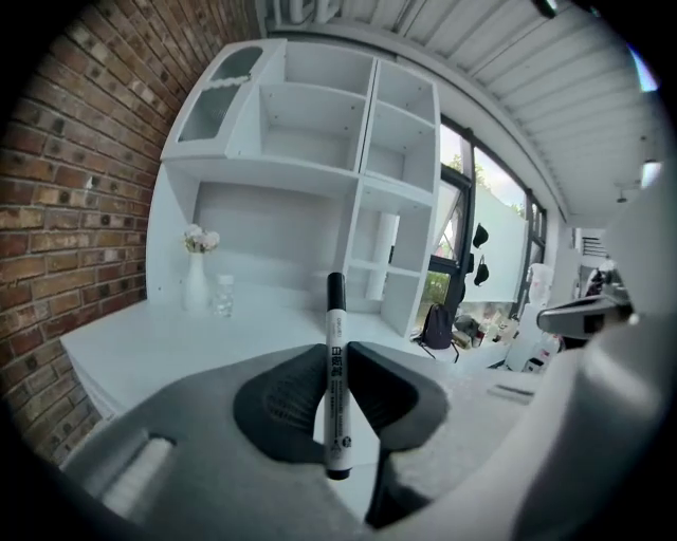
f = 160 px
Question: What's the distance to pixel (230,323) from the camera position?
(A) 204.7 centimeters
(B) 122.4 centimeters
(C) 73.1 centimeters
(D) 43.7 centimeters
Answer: D

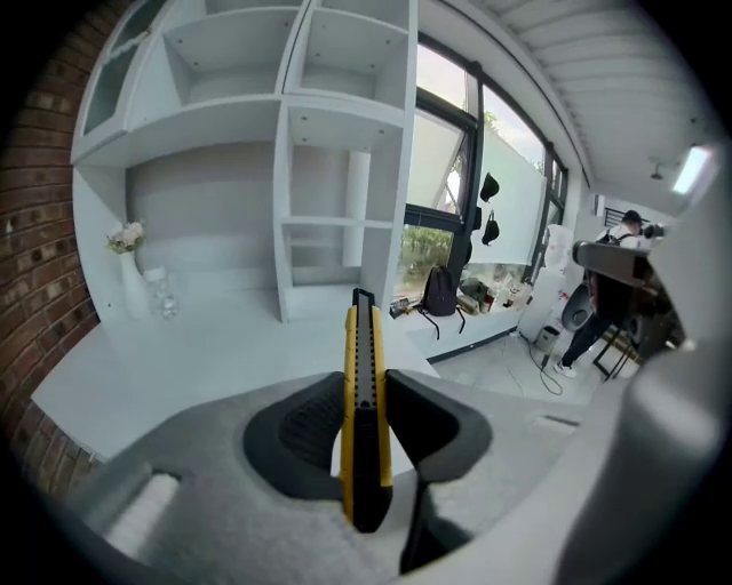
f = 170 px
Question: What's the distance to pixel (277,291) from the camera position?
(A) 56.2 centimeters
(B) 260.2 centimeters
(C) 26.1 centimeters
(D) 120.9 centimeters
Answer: A

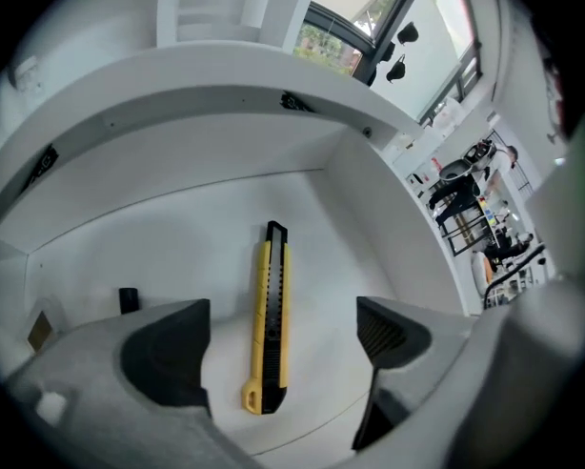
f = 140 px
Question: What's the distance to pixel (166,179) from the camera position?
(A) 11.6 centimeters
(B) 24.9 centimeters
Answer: A

